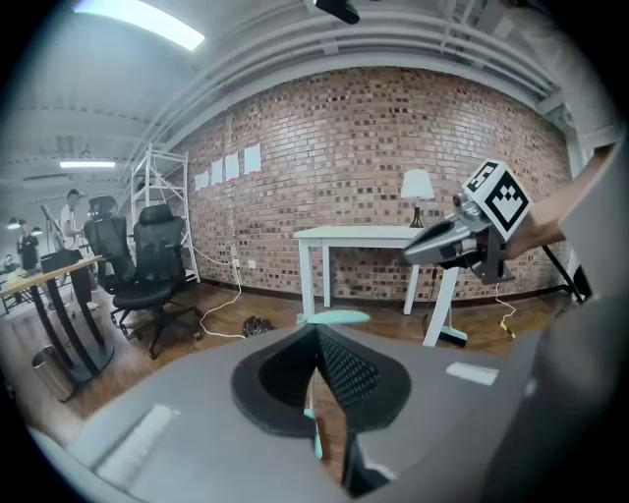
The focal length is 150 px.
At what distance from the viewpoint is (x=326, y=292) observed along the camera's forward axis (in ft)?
4.368

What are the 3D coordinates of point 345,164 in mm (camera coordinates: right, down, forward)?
(265, -739, 1120)

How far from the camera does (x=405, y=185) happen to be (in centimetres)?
79.9

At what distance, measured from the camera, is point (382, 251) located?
118.8 cm

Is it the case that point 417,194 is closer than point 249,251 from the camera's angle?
Yes

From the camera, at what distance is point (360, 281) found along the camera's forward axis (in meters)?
1.301

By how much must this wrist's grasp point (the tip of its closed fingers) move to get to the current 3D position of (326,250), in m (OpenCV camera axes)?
(0.101, -0.071, 1.130)

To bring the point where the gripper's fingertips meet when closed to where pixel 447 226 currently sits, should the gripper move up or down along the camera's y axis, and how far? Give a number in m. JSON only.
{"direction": "up", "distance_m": 0.094}

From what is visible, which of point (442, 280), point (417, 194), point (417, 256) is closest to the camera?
point (417, 256)

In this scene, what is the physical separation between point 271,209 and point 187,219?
4.762 ft

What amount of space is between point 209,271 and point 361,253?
2006mm

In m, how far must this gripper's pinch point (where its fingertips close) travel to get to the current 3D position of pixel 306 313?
0.797

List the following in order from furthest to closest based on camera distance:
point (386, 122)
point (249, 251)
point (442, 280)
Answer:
1. point (249, 251)
2. point (386, 122)
3. point (442, 280)

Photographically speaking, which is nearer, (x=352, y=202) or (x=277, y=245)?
(x=352, y=202)

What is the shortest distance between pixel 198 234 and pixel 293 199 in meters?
1.544

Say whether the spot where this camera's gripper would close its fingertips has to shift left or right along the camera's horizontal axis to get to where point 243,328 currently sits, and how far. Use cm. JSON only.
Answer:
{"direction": "left", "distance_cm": 55.5}

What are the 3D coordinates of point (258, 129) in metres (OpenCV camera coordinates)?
(-0.578, -1.298, 1.232)

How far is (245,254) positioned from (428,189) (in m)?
1.774

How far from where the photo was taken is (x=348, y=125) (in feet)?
3.362

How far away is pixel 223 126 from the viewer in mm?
1325

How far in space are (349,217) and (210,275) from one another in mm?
1995

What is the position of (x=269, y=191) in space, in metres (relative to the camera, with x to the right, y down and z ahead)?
(-0.433, -0.601, 1.353)

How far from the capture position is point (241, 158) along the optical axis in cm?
135.6

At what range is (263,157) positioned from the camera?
129.1cm

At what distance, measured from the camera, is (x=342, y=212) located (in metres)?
1.221

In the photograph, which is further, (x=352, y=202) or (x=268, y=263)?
(x=268, y=263)

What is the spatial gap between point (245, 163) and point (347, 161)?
1.064m
